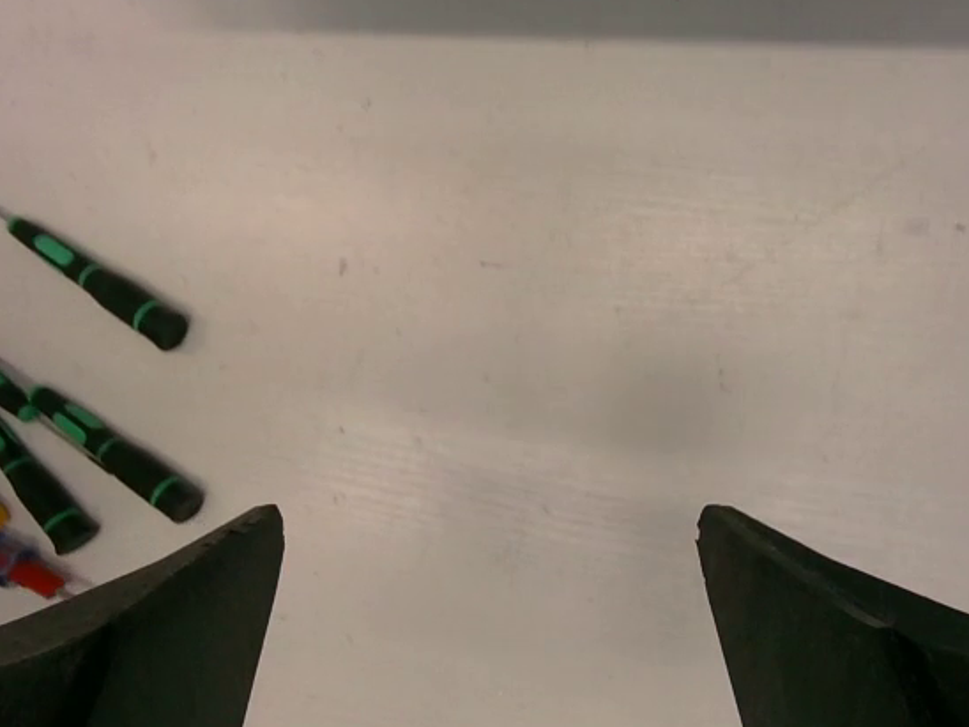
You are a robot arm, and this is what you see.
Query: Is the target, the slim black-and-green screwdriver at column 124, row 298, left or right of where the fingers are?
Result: Left.
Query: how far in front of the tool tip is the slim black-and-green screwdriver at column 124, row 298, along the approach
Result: 15.4 cm.
